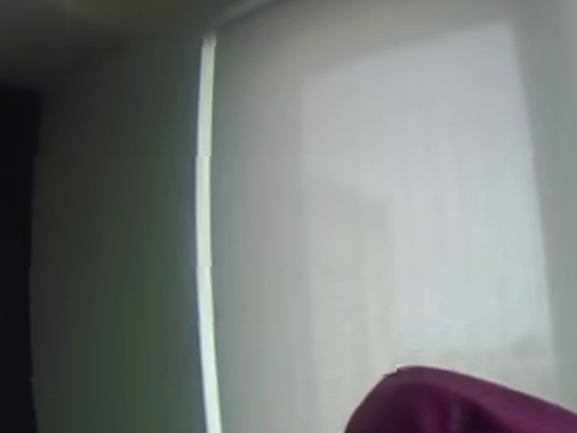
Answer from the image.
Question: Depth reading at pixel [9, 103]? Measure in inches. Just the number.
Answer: 49.6

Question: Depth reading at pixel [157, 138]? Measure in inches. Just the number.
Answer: 40.9

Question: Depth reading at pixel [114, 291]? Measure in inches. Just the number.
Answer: 41.8

